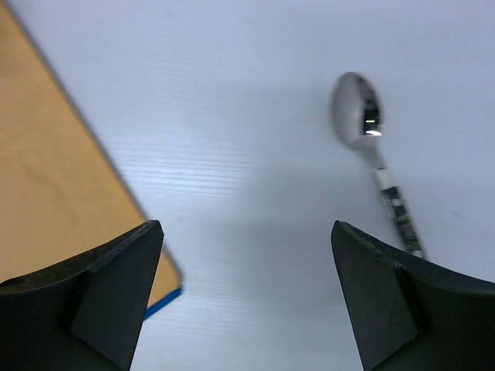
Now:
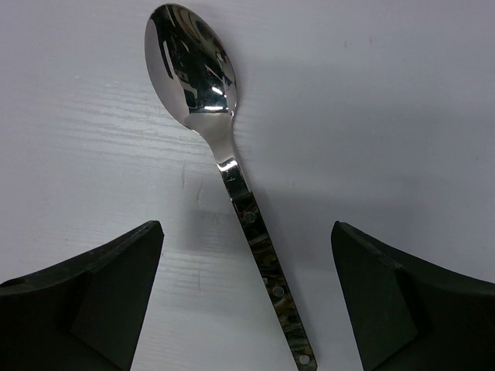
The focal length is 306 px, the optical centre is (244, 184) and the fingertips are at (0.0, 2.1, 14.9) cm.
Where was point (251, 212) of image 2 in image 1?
[399, 199]
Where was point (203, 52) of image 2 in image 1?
[367, 99]
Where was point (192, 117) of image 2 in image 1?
[357, 138]
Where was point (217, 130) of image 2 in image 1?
[370, 145]
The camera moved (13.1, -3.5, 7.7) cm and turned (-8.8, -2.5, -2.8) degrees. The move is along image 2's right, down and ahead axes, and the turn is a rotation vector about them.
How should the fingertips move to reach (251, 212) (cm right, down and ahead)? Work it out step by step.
Same point in image 1: (399, 199)
Lens distortion: small
Without the rotation = (399, 199) rotated by (8.8, 2.5, 2.8) degrees = (417, 160)
Disparity in x = 417 - 251 = 166 px
Pixels from centre = 417 - 244 = 173 px
Depth = (focal length * move right - pixels from centre * move ahead) / disparity = (306 * 13.1 - 173 * 7.7) / 166 = (4008.6 - 1332.1) / 166 = 2676.5 / 166 = 16.1 cm
Right of the camera = (x - centre x) * depth / focal length = (251 - 244) * 16.1 / 306 = 0.4 cm
Down from the camera = (y - centre y) * depth / focal length = (212 - 184) * 16.1 / 306 = 1.5 cm
From the fingertips = (right, down, depth) - fingertips = (0.4, 1.5, 16.1) - (0.0, 2.1, 14.9) = (0.4, -0.6, 1.2) cm
Between the fingers? maybe
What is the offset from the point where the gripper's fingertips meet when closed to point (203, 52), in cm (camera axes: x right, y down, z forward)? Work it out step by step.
Same point in image 1: (367, 99)
Lens distortion: small
Without the rotation = (367, 99) rotated by (8.8, 2.5, 2.8) degrees = (396, 51)
Disparity in x = 396 - 203 = 193 px
Pixels from centre = 396 - 244 = 152 px
Depth = (focal length * move right - pixels from centre * move ahead) / disparity = (306 * 13.1 - 152 * 7.7) / 193 = (4008.6 - 1170.4) / 193 = 2838.2 / 193 = 14.7 cm
Right of the camera = (x - centre x) * depth / focal length = (203 - 244) * 14.7 / 306 = -2.0 cm
Down from the camera = (y - centre y) * depth / focal length = (52 - 184) * 14.7 / 306 = -6.3 cm
From the fingertips = (right, down, depth) - fingertips = (-2.0, -6.3, 14.7) - (0.0, 2.1, 14.9) = (-2.0, -8.4, -0.2) cm
Between the fingers? no
